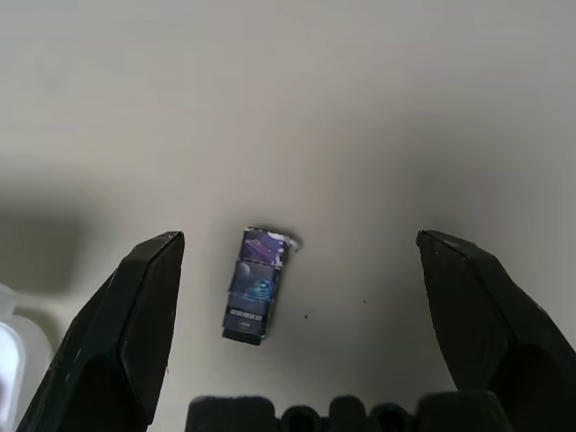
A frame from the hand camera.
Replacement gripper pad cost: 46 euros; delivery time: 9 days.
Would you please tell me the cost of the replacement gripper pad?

46 euros

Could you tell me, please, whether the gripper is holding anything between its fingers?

No, the gripper's fingers are open and aren't holding anything.

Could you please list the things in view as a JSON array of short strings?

["pale surface", "small dark rectangular item with purple and blue space-like artwork", "black gripper fingers", "white object at the left edge"]

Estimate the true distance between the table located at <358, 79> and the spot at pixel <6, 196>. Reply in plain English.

distance from the table located at <358, 79> to the spot at pixel <6, 196> is roughly 16.6 cm

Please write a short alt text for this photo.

A small, dark rectangular item with space-like artwork lies on a pale surface between two black gripper fingers.

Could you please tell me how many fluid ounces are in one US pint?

There are 16 US fluid ounces in one US pint.

